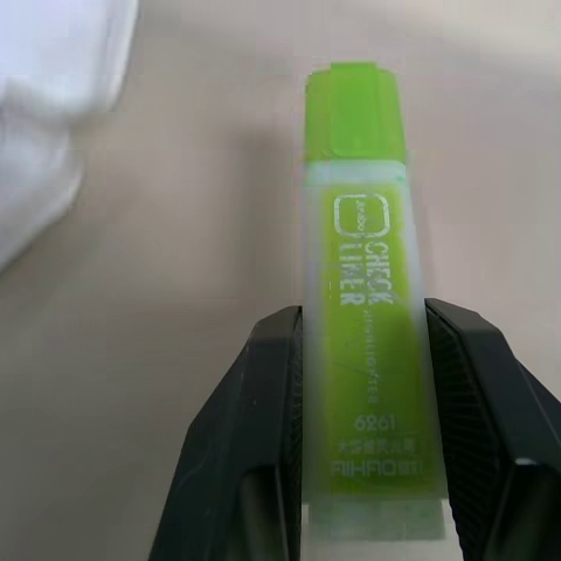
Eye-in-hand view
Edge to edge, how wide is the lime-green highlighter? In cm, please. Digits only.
2.1
